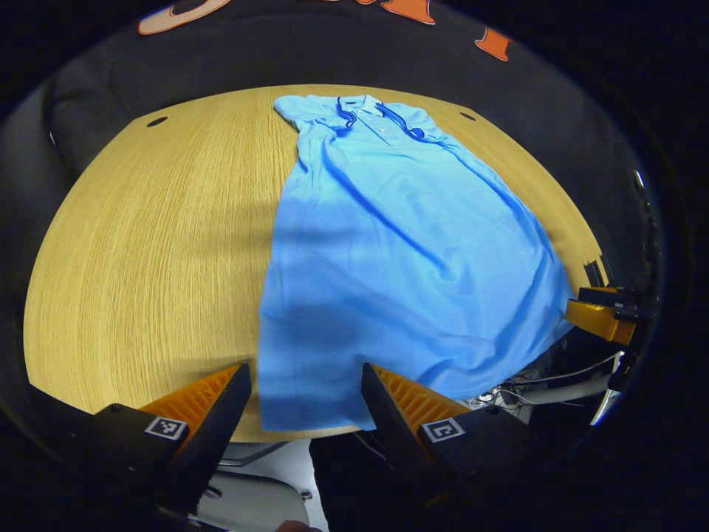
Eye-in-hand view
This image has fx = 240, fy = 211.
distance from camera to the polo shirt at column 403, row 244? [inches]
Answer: That's 8.4 inches.
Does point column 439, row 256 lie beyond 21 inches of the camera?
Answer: no
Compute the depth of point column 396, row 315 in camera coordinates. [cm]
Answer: Around 18.0 centimeters.
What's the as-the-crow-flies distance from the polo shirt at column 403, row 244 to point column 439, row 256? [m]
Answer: Around 0.036 meters, point to point.
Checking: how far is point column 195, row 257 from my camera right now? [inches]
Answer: Around 7.1 inches.
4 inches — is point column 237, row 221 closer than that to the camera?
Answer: no
